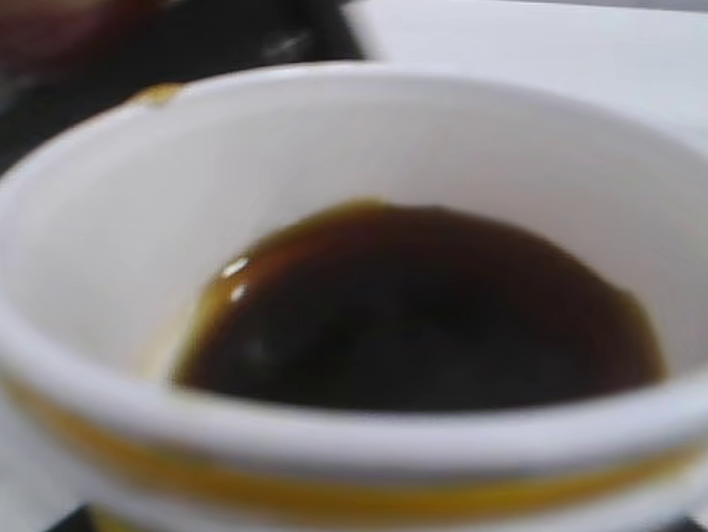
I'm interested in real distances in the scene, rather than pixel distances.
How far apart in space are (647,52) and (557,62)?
61 mm

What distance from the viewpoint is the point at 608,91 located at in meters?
0.41

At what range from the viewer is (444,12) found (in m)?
0.56

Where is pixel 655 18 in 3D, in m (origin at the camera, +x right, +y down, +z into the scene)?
(0.220, -0.180, 0.522)

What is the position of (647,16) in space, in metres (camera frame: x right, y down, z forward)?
(0.215, -0.183, 0.527)

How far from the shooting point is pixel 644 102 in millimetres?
392

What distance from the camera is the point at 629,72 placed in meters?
0.43

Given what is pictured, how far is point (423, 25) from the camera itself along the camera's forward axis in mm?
526

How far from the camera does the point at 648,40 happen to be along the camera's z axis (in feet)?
1.57

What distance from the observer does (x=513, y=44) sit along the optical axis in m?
0.48

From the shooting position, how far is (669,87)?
40.8 centimetres

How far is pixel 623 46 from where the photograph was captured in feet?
1.55

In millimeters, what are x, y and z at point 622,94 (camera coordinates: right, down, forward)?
(149, -95, 400)
